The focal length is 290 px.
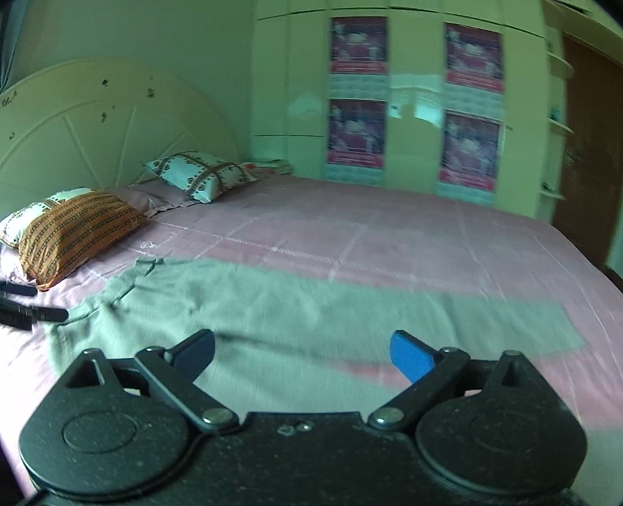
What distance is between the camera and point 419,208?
1039 millimetres

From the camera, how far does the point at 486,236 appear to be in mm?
805

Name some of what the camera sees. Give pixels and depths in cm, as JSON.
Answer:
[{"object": "pink bedsheet", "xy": [351, 234], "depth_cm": 76.1}, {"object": "white patterned pillow", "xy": [199, 175], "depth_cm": 102.5}, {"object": "orange striped pillow", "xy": [74, 234], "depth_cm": 56.3}, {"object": "pants", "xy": [273, 308], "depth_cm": 46.8}]

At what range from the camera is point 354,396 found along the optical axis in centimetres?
30.9

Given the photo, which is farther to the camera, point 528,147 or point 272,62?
point 272,62

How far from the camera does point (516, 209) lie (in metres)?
1.569

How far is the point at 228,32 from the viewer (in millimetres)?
1418

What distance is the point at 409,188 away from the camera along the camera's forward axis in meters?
1.819

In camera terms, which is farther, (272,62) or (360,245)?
(272,62)

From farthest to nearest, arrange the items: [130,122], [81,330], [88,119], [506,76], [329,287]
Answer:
[506,76], [130,122], [88,119], [329,287], [81,330]

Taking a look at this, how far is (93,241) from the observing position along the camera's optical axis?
60.5cm

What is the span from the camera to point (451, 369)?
7.7 centimetres

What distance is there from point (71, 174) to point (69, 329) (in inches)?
35.47

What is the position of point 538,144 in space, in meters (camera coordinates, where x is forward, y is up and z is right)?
(1.321, 0.803, 1.534)

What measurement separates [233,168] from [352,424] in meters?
1.252

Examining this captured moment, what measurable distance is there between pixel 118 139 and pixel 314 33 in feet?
4.827

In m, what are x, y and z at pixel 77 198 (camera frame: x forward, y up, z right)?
(0.628, 0.196, -0.656)

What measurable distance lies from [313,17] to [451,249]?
6.164 ft
